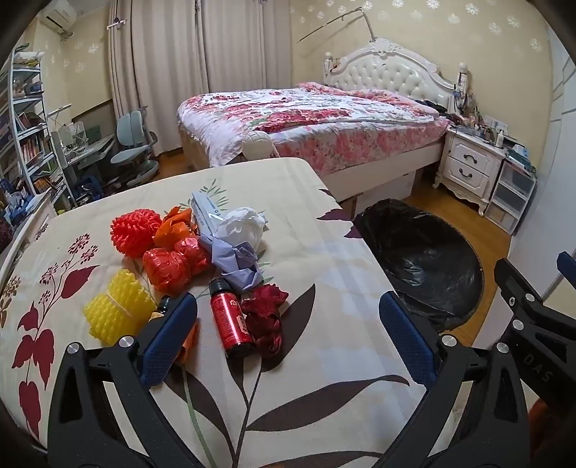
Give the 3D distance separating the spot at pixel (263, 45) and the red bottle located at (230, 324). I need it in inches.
Approximately 133 in.
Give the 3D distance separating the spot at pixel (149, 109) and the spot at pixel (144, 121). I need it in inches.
Approximately 11 in.
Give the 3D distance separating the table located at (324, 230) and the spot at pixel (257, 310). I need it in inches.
Approximately 6 in.
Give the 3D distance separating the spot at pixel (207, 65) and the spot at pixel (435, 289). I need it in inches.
Approximately 121 in.
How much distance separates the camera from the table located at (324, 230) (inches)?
Estimated at 10 in.
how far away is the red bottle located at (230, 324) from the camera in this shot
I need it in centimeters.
Roughly 15 cm.
